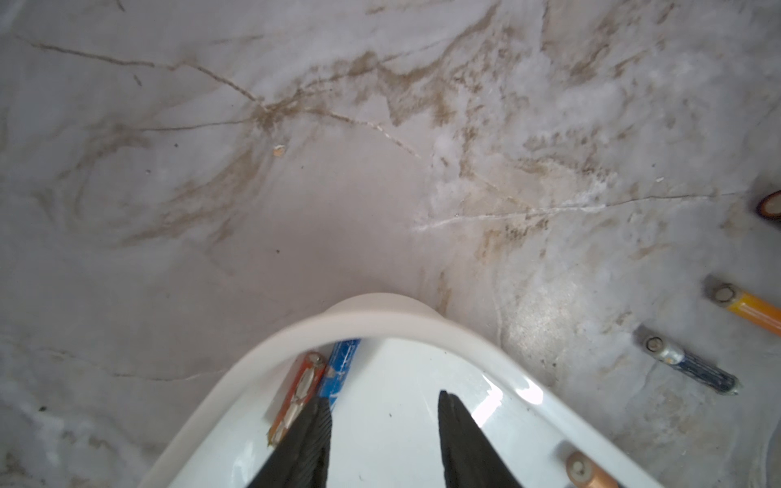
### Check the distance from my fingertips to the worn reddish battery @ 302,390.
53 millimeters

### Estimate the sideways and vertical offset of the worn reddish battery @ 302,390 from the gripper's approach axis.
Left: 39 millimeters, down: 24 millimeters

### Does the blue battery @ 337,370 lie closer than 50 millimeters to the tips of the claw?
Yep

